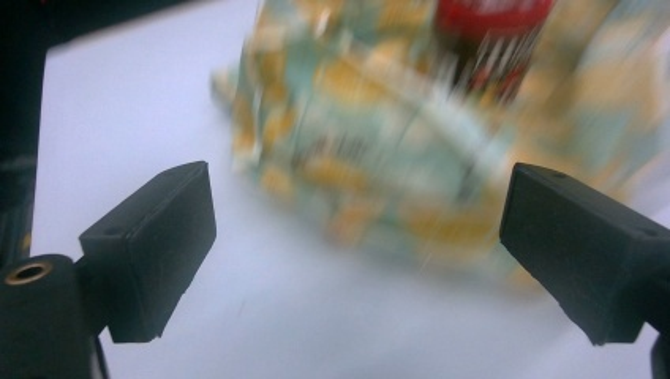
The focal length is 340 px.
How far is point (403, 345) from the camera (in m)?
0.16
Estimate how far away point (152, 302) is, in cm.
6.9
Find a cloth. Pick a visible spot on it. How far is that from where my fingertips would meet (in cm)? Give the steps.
Where the fingertips would meet: at (365, 195), depth ≈ 11.2 cm
Cloth: at (411, 158), depth ≈ 15.8 cm
Ahead = object depth - fingertip depth = 15.8 - 11.2 = 4.6 cm
Right of the fingertips ≈ 2.5 cm
Down from the fingertips ≈ -1.6 cm
Straight-line distance = √(ahead² + right² + down²) = √(4.6² + 2.5² + (-1.6)²) = 5.5 cm
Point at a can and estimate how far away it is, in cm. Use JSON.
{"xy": [495, 40], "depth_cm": 19.8}
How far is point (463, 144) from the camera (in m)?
0.15
